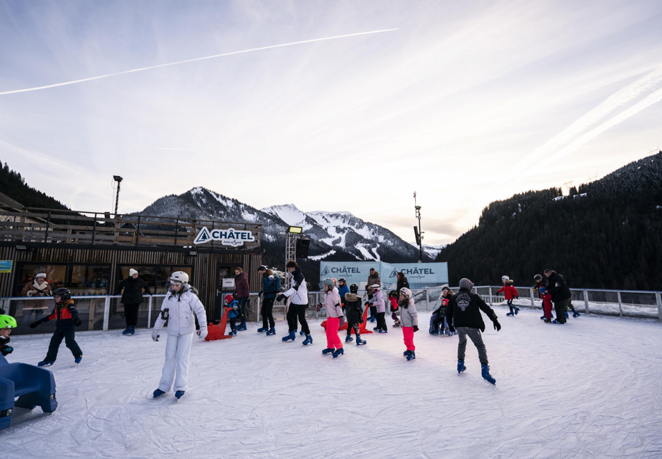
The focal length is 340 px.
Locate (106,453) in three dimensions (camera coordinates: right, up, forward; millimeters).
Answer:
(-2114, -2108, 3217)

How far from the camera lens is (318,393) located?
15.6 feet

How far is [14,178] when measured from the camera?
76.2 m

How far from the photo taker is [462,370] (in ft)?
18.4

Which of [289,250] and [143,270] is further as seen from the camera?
[289,250]

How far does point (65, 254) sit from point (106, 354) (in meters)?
7.90

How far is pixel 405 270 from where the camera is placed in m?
19.5

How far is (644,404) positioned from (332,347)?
4750 mm

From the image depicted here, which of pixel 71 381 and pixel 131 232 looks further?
pixel 131 232

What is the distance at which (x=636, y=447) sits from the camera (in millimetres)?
3256

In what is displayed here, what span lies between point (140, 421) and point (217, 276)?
10.6m

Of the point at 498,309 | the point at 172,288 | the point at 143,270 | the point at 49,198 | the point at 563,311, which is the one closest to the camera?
the point at 172,288

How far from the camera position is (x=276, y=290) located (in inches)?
367

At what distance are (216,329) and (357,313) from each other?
364 cm

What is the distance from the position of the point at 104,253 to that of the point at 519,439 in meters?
14.5

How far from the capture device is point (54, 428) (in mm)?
3699

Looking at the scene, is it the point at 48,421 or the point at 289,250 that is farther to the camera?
the point at 289,250

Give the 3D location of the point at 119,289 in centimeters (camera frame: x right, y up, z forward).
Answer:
(-589, -167, 948)

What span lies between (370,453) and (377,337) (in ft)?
20.4

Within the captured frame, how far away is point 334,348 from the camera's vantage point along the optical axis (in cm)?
702

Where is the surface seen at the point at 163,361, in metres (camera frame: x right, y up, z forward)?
(-3.25, -2.57, 6.62)

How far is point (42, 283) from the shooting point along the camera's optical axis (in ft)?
30.2

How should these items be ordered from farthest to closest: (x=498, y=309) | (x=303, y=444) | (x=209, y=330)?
(x=498, y=309), (x=209, y=330), (x=303, y=444)
